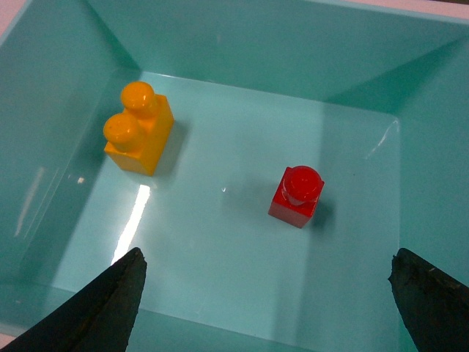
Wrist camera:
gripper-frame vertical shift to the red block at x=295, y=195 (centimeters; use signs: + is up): -4
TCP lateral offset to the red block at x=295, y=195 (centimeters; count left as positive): -3
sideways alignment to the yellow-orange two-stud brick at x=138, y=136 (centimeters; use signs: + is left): 9
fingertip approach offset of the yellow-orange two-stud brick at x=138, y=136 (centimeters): 13
